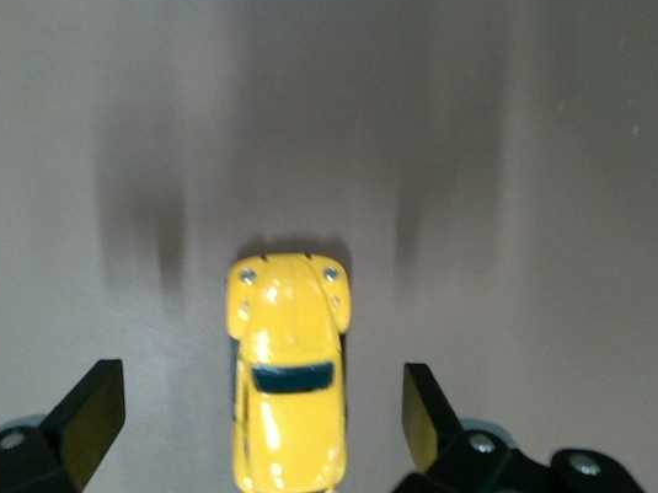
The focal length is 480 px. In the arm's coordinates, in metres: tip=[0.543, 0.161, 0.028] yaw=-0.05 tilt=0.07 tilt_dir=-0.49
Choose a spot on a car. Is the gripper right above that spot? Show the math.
Car: pixel (285, 390)
Spot straight below the gripper: (267, 365)
Error right in the picture ≈ 0.006 m
Error up in the picture ≈ -0.010 m
Picture right, in the arm's axes = (cos(yaw), sin(yaw)) = (cos(-0.05), sin(-0.05)) = (0.999, -0.050)
Picture up, in the arm's axes = (-sin(yaw), cos(yaw)) = (0.050, 0.999)
Move = error right × picture right + error up × picture up = 0.006 × (0.999, -0.050) + (-0.010) × (0.050, 0.999) = (0.005, -0.010) m
Target = tip + move = (0.543, 0.161) + (0.005, -0.010) = (0.548, 0.151) m
Length of the move = √(0.005² + (-0.010)²) = 0.011 m
Lined up (within 0.02 m)? 0.011 < 0.02, so yes
